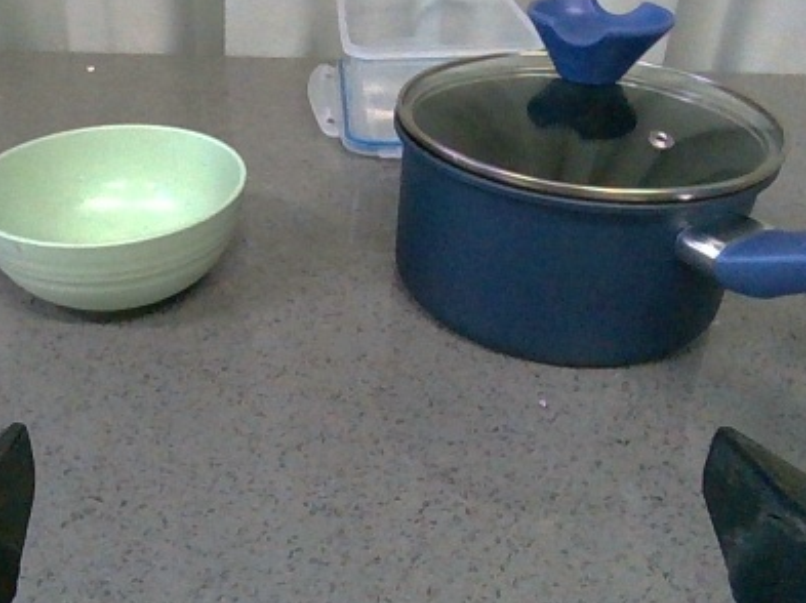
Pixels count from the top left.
### Is the blue knob located at (593,44) inside 50 cm of the manipulator's finger tips? Write 1 for yes and 0 for no.
1

